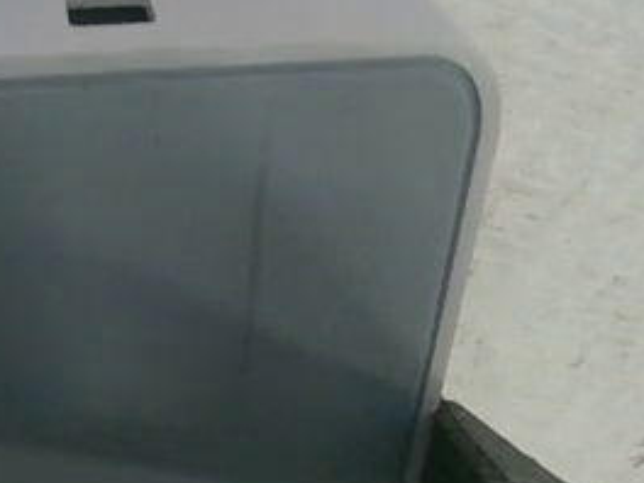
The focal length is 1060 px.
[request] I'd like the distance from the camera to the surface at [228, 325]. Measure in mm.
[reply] Close to 119 millimetres.
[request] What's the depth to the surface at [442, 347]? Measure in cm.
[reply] The surface at [442, 347] sits about 13.3 centimetres away.
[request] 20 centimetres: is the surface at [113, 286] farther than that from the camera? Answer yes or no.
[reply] no
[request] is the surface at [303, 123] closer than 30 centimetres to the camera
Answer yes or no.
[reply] yes
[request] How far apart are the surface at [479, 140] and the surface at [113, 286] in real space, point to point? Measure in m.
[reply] I'd say 0.042 metres.
